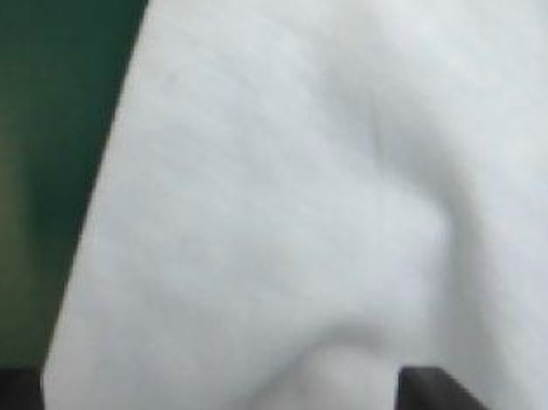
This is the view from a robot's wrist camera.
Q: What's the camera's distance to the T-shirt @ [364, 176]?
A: around 5.3 in
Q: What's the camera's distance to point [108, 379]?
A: around 5.7 in
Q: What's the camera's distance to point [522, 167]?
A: around 5.3 in
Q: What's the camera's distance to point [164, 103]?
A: around 5.2 in
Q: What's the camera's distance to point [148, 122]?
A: around 5.3 in
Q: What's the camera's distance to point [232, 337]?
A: around 5.5 in
